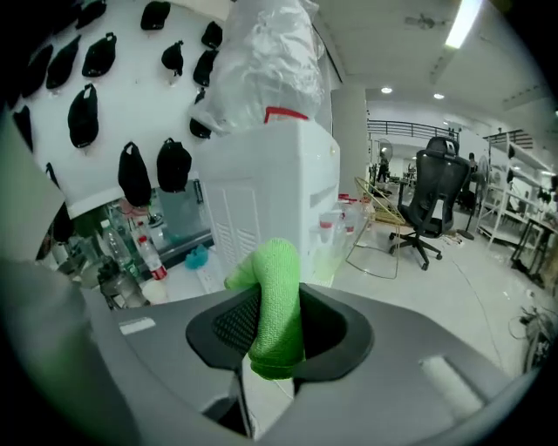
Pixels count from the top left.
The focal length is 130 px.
<question>Work out how far point 221,144 is from the camera's viewpoint. In centimeters, please.</question>
<answer>19.6 centimetres.</answer>
<question>Say how far the dispenser near 280,196 is from the folded cloth near 277,260. In centimeters, please.</question>
<answer>9.8 centimetres.</answer>
<question>Compute the depth of the folded cloth near 277,260 in camera coordinates. In centimeters, please.</question>
<answer>9.8 centimetres.</answer>
<question>How far would I have to move to get from point 384,216 to point 221,144 in a straight line in centimeters?</question>
<answer>246.6 centimetres.</answer>
<question>which is deeper point 259,263 or point 284,169</question>
<answer>Point 284,169.</answer>
<question>Any idea how far point 234,320 is from point 259,263 in centimeters?</question>
<answer>4.5 centimetres.</answer>
